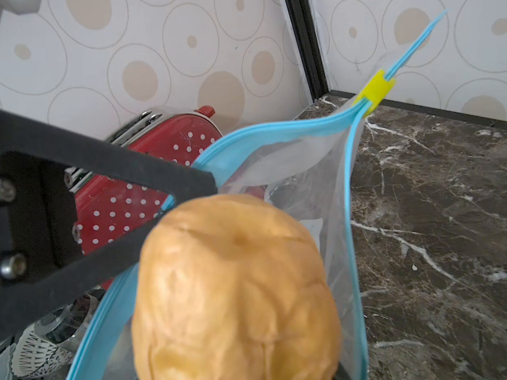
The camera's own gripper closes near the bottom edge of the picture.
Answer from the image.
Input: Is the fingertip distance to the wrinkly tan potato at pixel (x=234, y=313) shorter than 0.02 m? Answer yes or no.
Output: no
